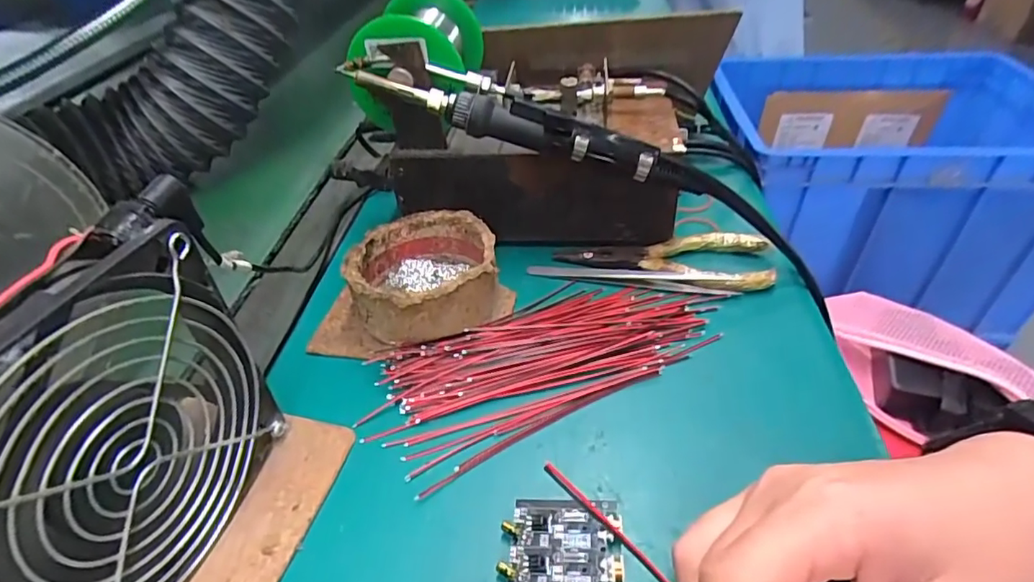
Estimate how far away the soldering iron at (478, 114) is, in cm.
30.2
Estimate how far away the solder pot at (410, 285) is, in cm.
31.2
